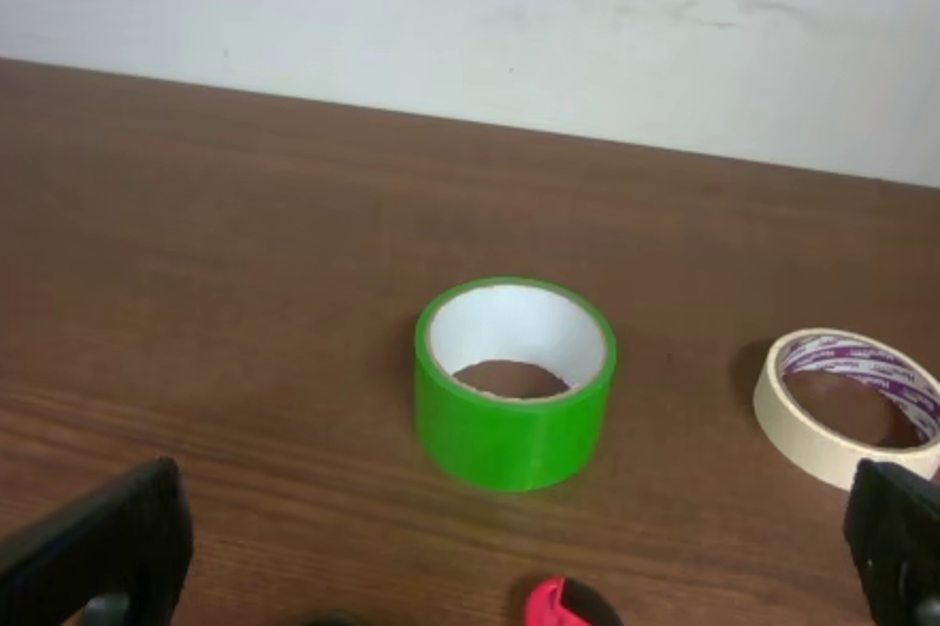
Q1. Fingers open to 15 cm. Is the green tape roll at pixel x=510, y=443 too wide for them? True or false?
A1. false

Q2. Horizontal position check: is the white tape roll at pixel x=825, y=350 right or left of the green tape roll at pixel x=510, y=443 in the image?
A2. right

